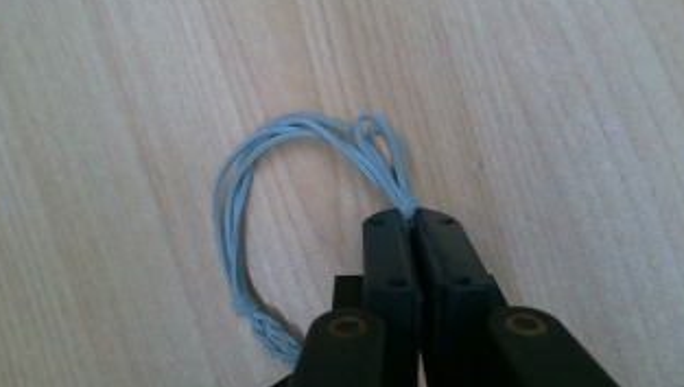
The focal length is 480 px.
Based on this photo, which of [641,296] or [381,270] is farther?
[641,296]

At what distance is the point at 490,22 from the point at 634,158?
0.05 m

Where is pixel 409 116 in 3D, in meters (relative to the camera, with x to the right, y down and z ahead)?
(0.016, -0.018, 0.112)

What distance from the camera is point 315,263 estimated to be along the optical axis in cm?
11.3

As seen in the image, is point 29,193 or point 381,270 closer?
point 381,270

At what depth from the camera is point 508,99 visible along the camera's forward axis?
110 millimetres

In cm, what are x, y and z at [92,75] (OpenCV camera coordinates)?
(-6.0, -2.8, 11.8)

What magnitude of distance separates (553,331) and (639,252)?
0.06 meters

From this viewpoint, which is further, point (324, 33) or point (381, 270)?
point (324, 33)

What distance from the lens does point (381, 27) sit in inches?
4.43

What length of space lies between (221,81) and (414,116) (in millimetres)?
46

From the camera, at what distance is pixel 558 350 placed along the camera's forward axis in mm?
61

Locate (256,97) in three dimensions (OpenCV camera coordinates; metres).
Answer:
(-0.020, -0.023, 0.115)

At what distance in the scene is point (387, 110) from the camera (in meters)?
0.11

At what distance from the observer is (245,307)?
0.372 feet

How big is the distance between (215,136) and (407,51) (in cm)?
5.0

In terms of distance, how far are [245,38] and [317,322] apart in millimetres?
74

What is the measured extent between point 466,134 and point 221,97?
0.06 m

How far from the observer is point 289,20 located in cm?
11.4

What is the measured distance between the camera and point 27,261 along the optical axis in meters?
0.12

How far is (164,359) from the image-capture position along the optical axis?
11.6 cm
